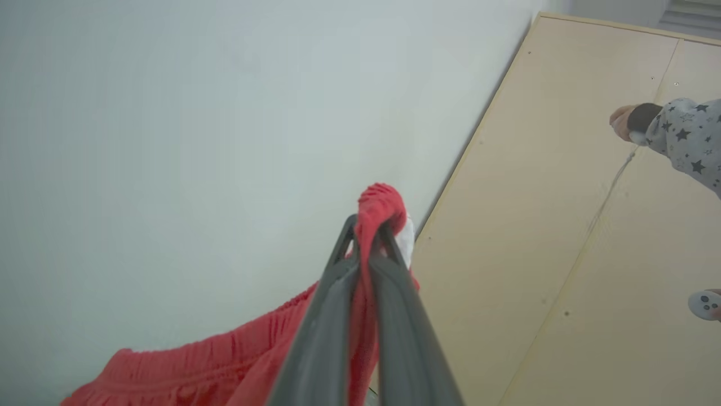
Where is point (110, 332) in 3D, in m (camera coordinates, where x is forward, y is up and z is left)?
(0.439, -0.222, 0.430)

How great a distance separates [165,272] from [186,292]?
0.05 meters

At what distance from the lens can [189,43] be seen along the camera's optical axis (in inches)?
14.22

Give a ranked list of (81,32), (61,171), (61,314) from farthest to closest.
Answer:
1. (61,314)
2. (61,171)
3. (81,32)

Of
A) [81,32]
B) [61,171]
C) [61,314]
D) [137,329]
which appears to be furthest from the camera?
[137,329]

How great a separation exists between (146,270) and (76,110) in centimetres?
25.8

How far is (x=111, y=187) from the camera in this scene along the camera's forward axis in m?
0.36

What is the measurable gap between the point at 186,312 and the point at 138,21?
46.0cm

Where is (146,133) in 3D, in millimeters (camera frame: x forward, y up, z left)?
(356, 92, 282)

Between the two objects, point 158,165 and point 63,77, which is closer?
point 63,77

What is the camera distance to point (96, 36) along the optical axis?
29.5 cm

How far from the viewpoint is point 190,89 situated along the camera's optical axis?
367mm

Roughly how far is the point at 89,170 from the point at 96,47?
15.0 centimetres

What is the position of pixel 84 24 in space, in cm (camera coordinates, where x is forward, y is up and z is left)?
(28.6, 19.7, 30.3)

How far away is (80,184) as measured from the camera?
0.34 m

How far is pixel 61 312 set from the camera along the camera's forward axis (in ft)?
1.24

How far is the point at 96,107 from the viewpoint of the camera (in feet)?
1.04

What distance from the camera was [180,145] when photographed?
38.0 centimetres

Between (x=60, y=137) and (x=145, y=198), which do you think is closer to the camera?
(x=60, y=137)

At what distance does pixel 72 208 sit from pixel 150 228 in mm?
96

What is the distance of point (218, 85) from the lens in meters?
0.39

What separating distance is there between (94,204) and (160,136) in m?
0.13
